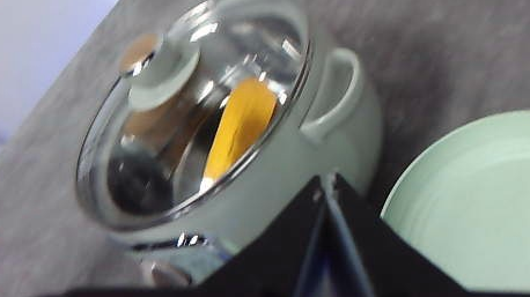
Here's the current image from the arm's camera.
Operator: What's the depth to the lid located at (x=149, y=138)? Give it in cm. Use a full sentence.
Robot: The depth of the lid located at (x=149, y=138) is 51.2 centimetres.
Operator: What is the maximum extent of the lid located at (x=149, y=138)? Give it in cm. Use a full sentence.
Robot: At full length, the lid located at (x=149, y=138) measures close to 23.6 centimetres.
